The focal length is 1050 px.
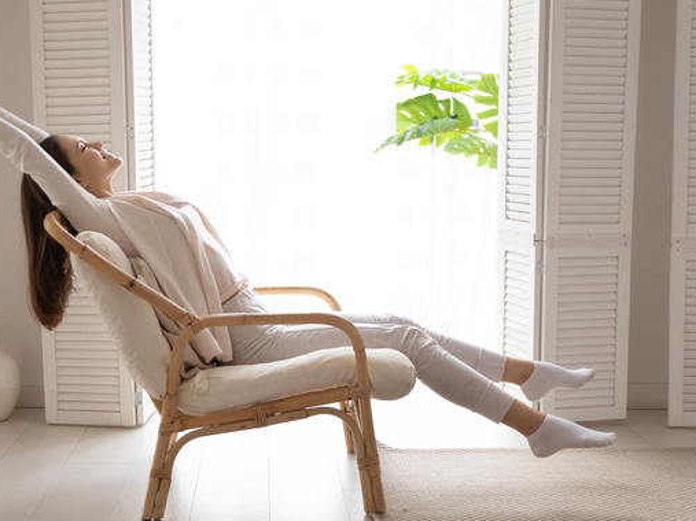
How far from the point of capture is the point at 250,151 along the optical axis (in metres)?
5.81

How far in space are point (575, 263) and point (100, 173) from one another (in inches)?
73.7

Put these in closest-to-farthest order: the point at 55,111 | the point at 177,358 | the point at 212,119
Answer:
the point at 177,358
the point at 55,111
the point at 212,119

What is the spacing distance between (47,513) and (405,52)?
12.0 ft

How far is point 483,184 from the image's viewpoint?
6.13m

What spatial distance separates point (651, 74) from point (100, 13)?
226cm

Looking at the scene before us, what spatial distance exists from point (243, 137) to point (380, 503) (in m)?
3.14

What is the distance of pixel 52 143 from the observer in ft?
11.0

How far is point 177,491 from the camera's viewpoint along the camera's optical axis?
3.35 m

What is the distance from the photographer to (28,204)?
128 inches

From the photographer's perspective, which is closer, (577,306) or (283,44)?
(577,306)

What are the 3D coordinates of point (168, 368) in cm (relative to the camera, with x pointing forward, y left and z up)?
(302, 52, -31)

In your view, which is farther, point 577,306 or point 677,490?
point 577,306

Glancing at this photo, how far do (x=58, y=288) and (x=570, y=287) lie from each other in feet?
6.50

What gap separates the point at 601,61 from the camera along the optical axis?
4093 millimetres

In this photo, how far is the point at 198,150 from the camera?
5.79m

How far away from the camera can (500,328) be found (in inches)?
177

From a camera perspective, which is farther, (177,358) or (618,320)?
(618,320)

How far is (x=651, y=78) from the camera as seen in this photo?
4.44 m

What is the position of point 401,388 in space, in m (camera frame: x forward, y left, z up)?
(2.96, -0.15, -0.36)

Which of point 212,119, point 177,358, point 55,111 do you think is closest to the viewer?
point 177,358

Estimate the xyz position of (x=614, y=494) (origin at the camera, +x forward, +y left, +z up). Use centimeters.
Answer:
(334, -83, -73)

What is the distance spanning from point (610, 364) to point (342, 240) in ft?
7.00
